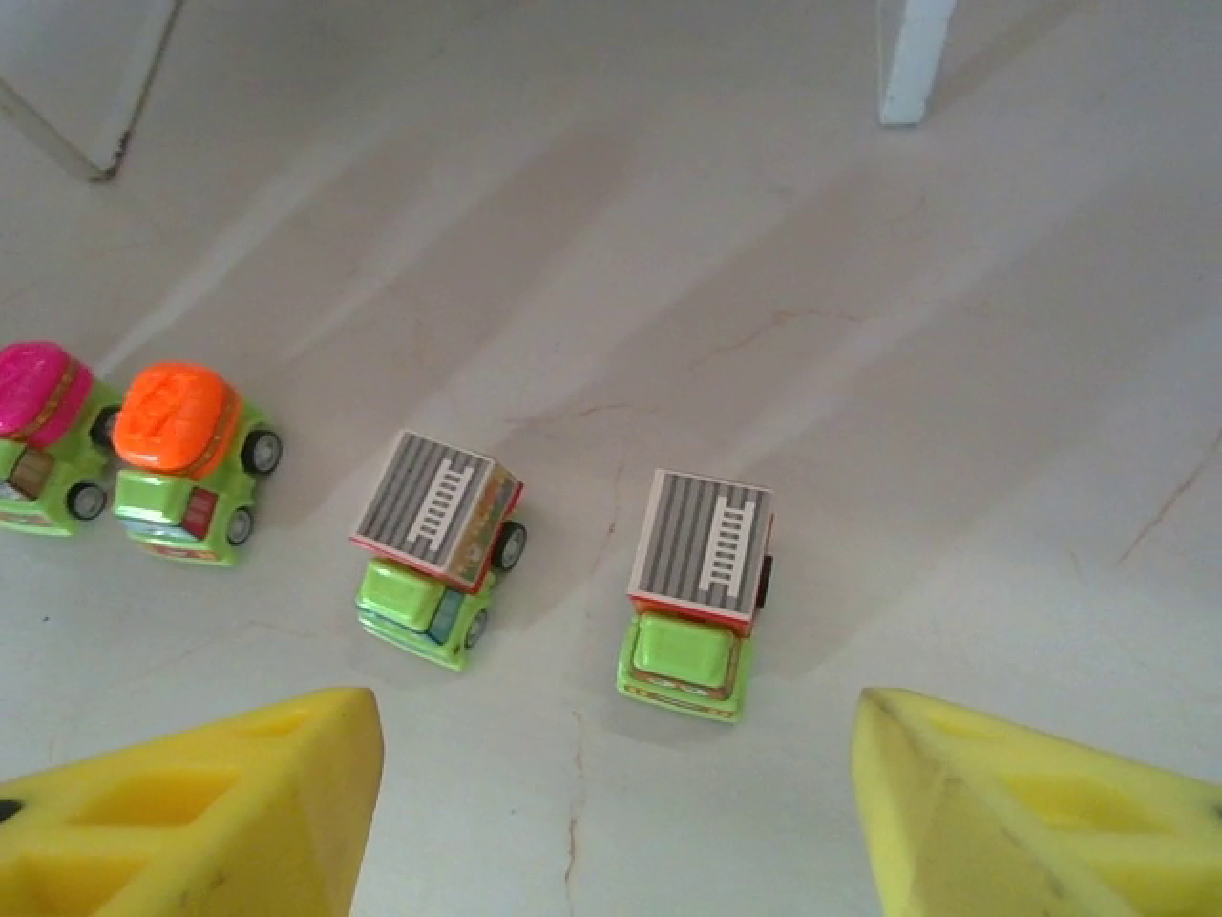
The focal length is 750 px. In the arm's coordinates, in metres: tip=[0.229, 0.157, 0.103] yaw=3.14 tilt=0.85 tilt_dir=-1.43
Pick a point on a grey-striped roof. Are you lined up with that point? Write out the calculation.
Grey-striped roof: at (701, 549)
Where the gripper would land, going straight down: (675, 737)
Error right in the picture ≈ 0.009 m
Error up in the picture ≈ 0.036 m
Picture right, in the arm's axes = (cos(yaw), sin(yaw)) = (cos(3.14), sin(3.14)) = (-1.000, 0.002)
Picture up, in the arm's axes = (-sin(yaw), cos(yaw)) = (-0.002, -1.000)
Move = error right × picture right + error up × picture up = 0.009 × (-1.000, 0.002) + 0.036 × (-0.002, -1.000) = (-0.009, -0.036) m
Target = tip + move = (0.229, 0.157) + (-0.009, -0.036) = (0.220, 0.121) m
Length of the move = √((-0.009)² + (-0.036)²) = 0.037 m
Lined up (within 0.02 m)? 0.037 ≥ 0.02, so no
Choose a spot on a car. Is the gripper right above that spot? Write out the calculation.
Car: at (58, 409)
Where the gripper would land, going straight down: (675, 737)
Error right in the picture ≈ -0.170 m
Error up in the picture ≈ 0.085 m
Picture right, in the arm's axes = (cos(yaw), sin(yaw)) = (cos(3.14), sin(3.14)) = (-1.000, 0.002)
Picture up, in the arm's axes = (-sin(yaw), cos(yaw)) = (-0.002, -1.000)
Move = error right × picture right + error up × picture up = -0.170 × (-1.000, 0.002) + 0.085 × (-0.002, -1.000) = (0.170, -0.085) m
Target = tip + move = (0.229, 0.157) + (0.170, -0.085) = (0.399, 0.072) m
Length of the move = √(0.170² + (-0.085)²) = 0.190 m
Lined up (within 0.02 m)? 0.190 ≥ 0.02, so no
